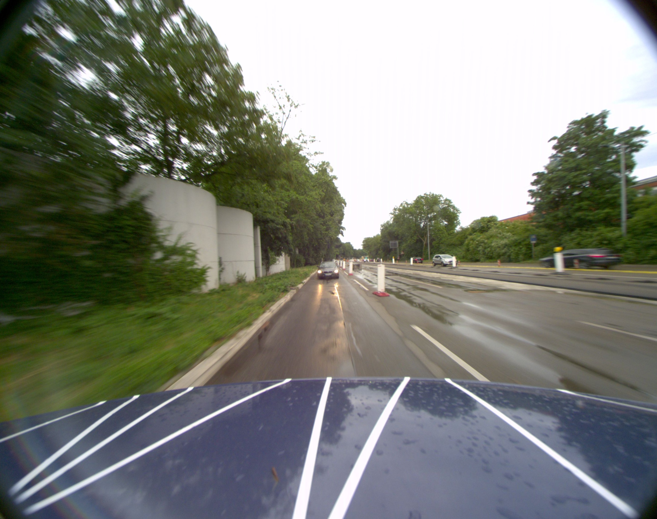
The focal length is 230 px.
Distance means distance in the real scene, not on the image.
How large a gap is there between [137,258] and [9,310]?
2772 millimetres

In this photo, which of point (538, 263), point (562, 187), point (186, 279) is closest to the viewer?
point (186, 279)

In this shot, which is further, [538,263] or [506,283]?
[538,263]

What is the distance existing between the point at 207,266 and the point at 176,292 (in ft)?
5.82

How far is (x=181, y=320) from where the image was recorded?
551 cm

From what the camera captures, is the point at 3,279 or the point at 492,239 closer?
the point at 3,279

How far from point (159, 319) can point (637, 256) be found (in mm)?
29736

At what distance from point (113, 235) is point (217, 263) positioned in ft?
17.0

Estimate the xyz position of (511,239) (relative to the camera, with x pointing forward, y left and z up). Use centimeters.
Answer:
(3026, -2378, 296)

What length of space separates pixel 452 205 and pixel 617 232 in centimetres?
4064

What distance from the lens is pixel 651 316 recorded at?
17.7 ft

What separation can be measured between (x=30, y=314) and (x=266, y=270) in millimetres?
15561

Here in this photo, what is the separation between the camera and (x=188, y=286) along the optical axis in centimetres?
855

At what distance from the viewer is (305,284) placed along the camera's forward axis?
15.2 m

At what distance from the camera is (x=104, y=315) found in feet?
20.6

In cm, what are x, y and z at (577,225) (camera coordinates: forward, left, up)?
(2274, -2437, 361)

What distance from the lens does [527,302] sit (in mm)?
7418

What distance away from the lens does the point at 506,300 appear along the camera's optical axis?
25.3ft

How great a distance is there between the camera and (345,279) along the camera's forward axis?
17.1 meters

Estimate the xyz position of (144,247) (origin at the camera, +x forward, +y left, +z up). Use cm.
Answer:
(752, 604, 49)

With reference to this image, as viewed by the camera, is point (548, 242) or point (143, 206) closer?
point (143, 206)

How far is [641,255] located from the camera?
56.6 ft

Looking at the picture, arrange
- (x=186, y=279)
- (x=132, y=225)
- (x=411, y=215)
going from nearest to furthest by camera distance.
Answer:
(x=132, y=225), (x=186, y=279), (x=411, y=215)
